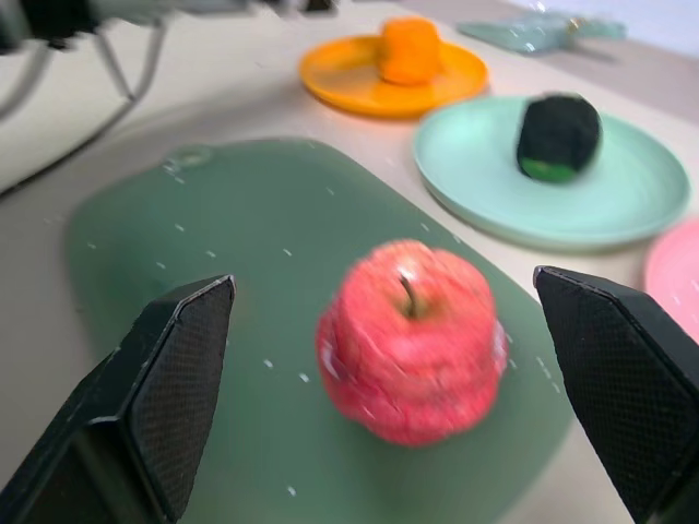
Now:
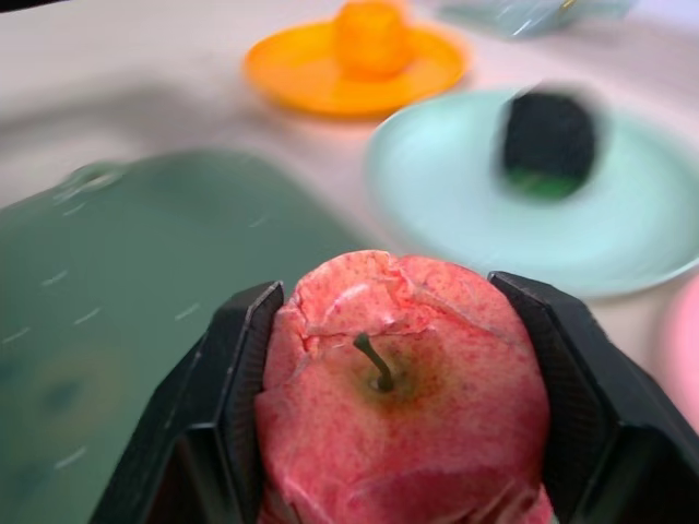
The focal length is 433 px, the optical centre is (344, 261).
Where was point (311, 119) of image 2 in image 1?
[359, 116]
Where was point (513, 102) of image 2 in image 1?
[531, 105]
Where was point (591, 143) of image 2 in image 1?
[592, 137]
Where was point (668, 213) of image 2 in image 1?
[652, 193]
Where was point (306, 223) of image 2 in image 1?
[365, 194]
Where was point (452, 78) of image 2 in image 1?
[477, 85]
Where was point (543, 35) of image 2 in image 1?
[554, 52]
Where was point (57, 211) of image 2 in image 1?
[165, 180]
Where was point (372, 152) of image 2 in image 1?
[414, 142]
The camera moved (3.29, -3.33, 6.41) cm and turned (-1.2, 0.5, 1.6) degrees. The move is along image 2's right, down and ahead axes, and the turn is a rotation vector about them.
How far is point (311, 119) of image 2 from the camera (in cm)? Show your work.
Same point in image 1: (359, 116)
Lens distortion: small
Corrected for the turn = (359, 116) rotated by (1.2, -0.5, -1.6) degrees = (351, 106)
Disparity in x = 351 - 311 = 40 px
Pixels from centre = 351 - 344 = 7 px
Depth = (focal length · move right - pixels from centre · move ahead) / disparity = (433 · 3.29 - 7 · 6.41) / 40 = (1424.57 - 44.87) / 40 = 1379.7 / 40 = 34.5 cm
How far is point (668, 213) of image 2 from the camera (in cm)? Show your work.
Same point in image 1: (652, 193)
Lens distortion: small
Corrected for the turn = (652, 193) rotated by (1.2, -0.5, -1.6) degrees = (645, 176)
Disparity in y = 176 - 213 = -37 px
Pixels from centre = 176 - 261 = -85 px
Depth = (focal length · move down - pixels from centre · move ahead) / disparity = (433 · (-3.33) - (-85) · 6.41) / (-37) = (-1441.89 - (-544.85)) / (-37) = -897.04 / (-37) = 24.2 cm
